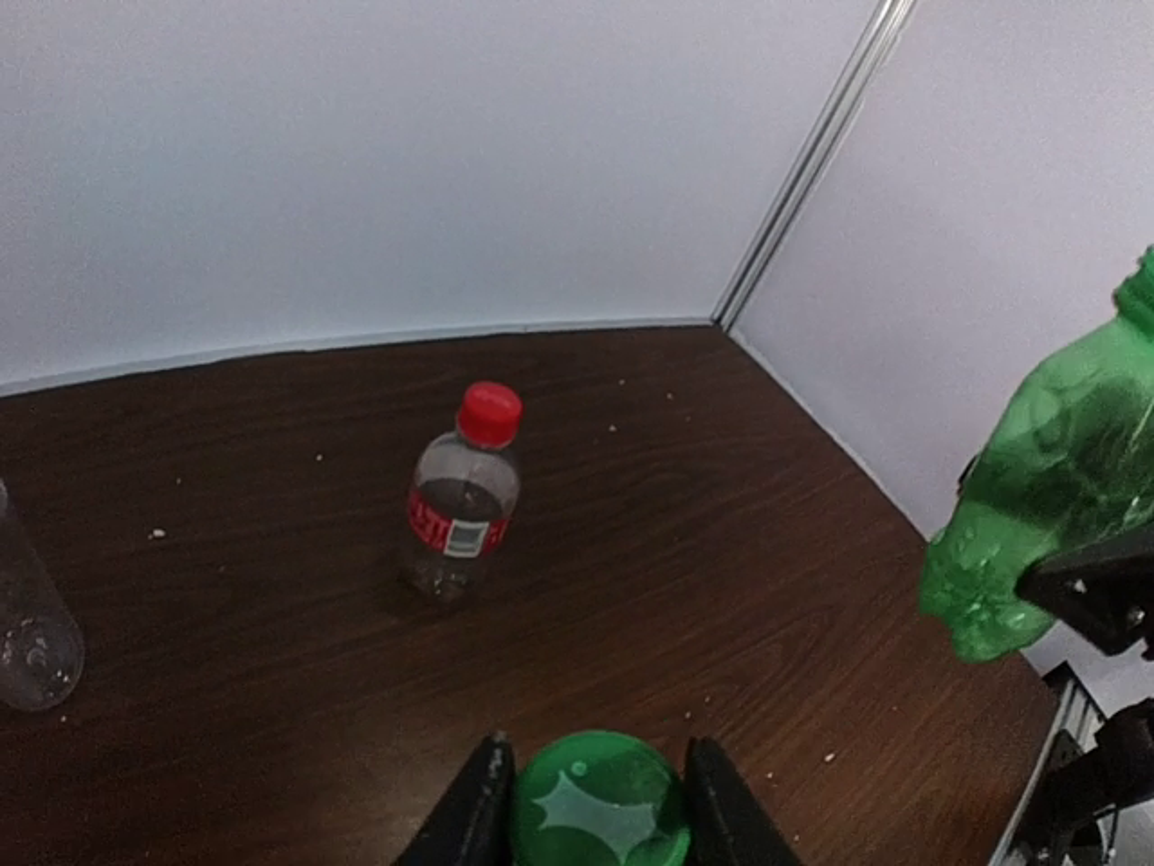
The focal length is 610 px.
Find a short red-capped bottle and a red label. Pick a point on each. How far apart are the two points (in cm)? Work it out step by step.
Short red-capped bottle: pixel (466, 479), depth ≈ 31.6 cm
Red label: pixel (462, 540), depth ≈ 33.0 cm
Gap across the image ≈ 3.5 cm
Depth gap = 33.0 - 31.6 = 1.4 cm
Total distance = √(gap across the image² + depth gap²) = √(3.5² + 1.4²) = 3.8 cm
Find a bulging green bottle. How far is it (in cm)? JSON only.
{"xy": [1059, 479], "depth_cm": 12.9}
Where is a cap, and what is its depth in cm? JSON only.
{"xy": [599, 801], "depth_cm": 7.9}
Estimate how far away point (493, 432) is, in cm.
30.0
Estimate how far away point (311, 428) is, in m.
0.451
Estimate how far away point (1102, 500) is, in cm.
12.0
